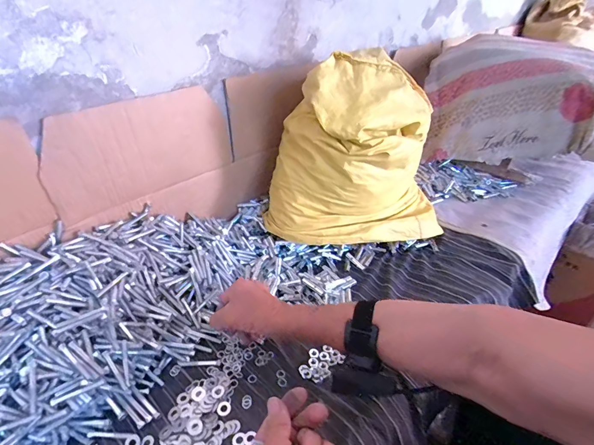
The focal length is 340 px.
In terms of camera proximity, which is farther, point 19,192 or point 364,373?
point 19,192

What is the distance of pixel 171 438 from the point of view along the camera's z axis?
0.40 metres

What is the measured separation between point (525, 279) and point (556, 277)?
58.1cm

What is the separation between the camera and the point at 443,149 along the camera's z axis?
2.976 ft

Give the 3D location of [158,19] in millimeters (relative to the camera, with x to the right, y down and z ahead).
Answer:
(-204, -301, 505)

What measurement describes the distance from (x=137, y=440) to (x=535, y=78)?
1.05 meters

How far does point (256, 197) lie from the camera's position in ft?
2.58

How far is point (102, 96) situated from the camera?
0.49m

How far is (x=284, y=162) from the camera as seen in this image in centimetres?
66.3

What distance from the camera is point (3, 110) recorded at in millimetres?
423

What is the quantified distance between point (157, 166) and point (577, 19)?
2119 mm

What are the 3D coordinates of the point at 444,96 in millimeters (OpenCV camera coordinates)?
(389, -330, 898)

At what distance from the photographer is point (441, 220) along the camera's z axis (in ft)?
2.52

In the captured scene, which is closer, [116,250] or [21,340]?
[21,340]

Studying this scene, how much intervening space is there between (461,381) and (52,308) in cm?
49.5

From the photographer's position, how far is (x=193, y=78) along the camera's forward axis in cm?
58.0

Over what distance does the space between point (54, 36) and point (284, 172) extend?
392 mm

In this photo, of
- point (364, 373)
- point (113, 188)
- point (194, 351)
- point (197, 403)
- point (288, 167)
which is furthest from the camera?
point (288, 167)

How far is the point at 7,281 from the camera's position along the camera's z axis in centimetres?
45.0

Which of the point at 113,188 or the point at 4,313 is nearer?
the point at 4,313

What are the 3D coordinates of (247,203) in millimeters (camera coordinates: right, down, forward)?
(-110, -43, 759)

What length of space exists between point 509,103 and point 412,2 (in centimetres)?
34.9

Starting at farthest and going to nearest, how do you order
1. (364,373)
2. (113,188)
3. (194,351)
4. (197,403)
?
1. (113,188)
2. (194,351)
3. (197,403)
4. (364,373)
